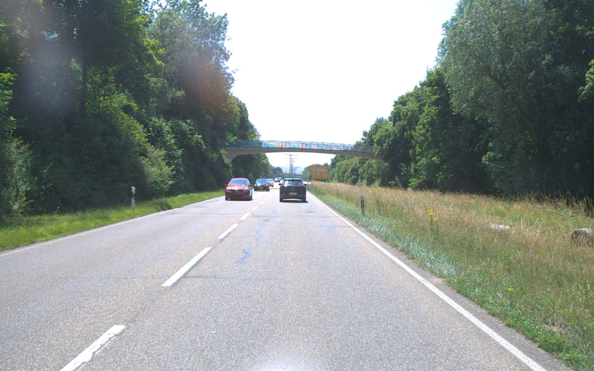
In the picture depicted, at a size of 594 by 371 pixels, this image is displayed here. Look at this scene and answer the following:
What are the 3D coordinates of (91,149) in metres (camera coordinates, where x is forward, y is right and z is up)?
(27.02, -10.66, 1.78)

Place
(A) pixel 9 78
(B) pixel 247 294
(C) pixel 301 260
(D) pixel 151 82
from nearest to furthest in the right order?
1. (B) pixel 247 294
2. (C) pixel 301 260
3. (A) pixel 9 78
4. (D) pixel 151 82

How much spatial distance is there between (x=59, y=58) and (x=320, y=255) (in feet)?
74.6

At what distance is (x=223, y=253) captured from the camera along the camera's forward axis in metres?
10.4

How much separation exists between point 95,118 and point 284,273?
27.4 metres

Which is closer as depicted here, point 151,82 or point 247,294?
point 247,294

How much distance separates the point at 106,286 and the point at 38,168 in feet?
54.4

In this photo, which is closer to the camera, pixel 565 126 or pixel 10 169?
pixel 10 169

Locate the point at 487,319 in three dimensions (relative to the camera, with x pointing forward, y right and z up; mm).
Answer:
(5780, 2126, -1428)

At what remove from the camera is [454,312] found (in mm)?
6122

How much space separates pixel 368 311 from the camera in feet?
20.0

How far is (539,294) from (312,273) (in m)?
3.32

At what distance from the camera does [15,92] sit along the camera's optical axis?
2296 cm

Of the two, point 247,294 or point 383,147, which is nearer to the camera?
point 247,294

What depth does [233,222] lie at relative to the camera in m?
17.7

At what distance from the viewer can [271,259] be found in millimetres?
9822

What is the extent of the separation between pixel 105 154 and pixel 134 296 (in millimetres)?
23995

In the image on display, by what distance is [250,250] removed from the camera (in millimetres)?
10993

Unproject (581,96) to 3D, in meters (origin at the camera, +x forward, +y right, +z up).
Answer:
(25.56, 14.15, 4.19)

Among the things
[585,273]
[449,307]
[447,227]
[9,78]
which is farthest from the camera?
[9,78]

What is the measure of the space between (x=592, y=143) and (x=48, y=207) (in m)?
29.8

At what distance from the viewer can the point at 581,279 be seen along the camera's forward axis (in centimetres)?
712

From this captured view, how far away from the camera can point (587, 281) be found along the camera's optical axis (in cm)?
702
